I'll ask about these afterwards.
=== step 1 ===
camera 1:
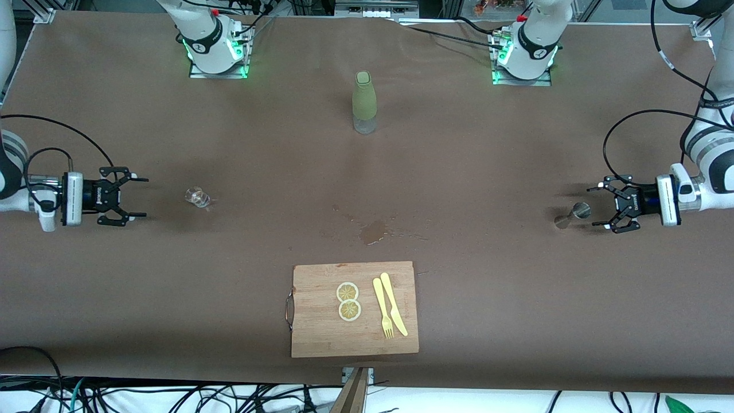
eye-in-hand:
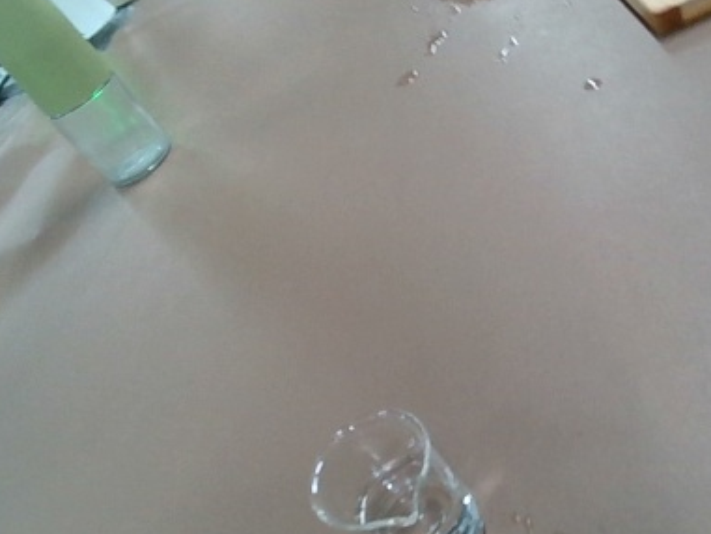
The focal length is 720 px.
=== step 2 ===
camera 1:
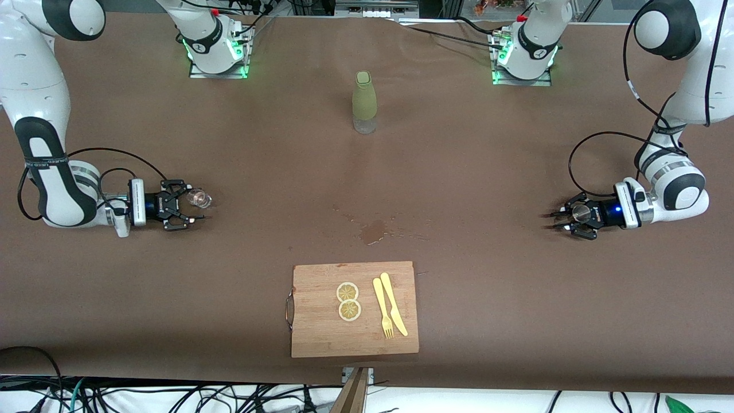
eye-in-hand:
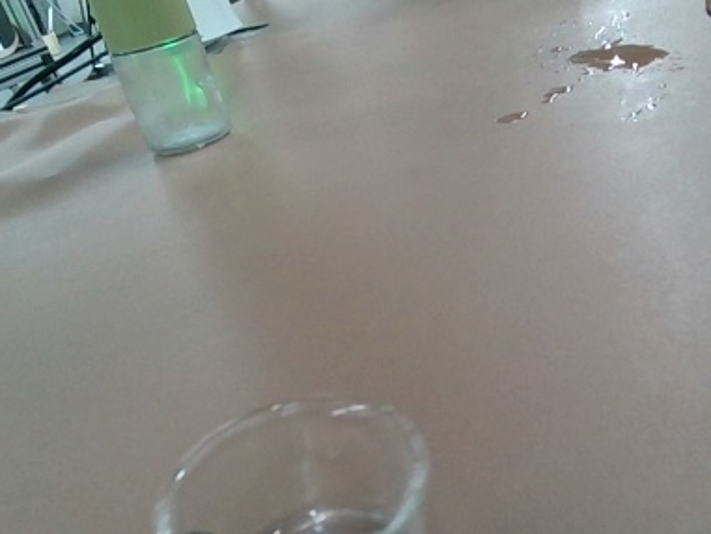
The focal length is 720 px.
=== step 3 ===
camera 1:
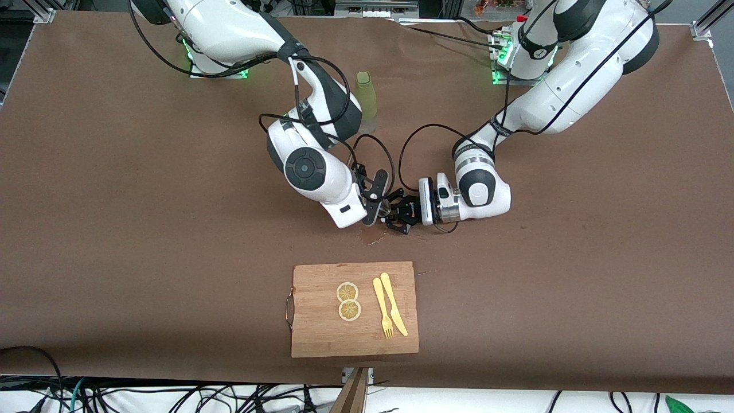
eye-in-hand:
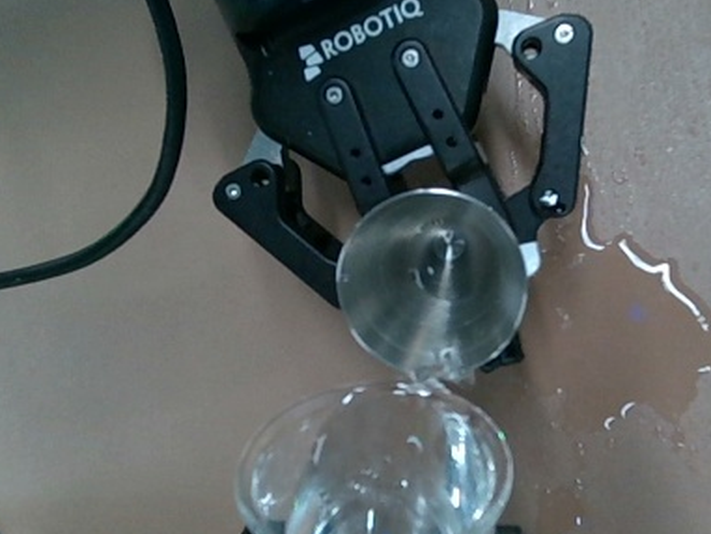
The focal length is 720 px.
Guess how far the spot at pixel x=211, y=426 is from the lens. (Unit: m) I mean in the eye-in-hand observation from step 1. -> Along the camera's viewing axis, the spot at pixel x=211, y=426 is 0.407 m out.
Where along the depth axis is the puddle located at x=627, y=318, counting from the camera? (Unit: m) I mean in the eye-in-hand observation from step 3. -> The puddle located at x=627, y=318 is at a depth of 0.275 m.
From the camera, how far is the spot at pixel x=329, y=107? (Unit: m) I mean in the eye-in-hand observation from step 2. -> The camera sees the spot at pixel x=329, y=107 at a depth of 0.624 m.
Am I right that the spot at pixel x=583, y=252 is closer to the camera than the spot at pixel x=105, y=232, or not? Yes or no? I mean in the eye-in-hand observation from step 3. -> Yes
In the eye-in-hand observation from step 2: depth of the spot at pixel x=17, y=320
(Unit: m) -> The spot at pixel x=17, y=320 appears at a camera distance of 0.390 m.
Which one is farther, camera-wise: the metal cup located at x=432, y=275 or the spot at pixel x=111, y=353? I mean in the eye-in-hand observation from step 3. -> In terms of distance to the camera, between the metal cup located at x=432, y=275 and the spot at pixel x=111, y=353 the larger belongs to the spot at pixel x=111, y=353.
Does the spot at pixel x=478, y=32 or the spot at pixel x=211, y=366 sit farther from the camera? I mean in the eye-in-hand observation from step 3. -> In terms of distance to the camera, between the spot at pixel x=478, y=32 and the spot at pixel x=211, y=366 the larger belongs to the spot at pixel x=211, y=366.
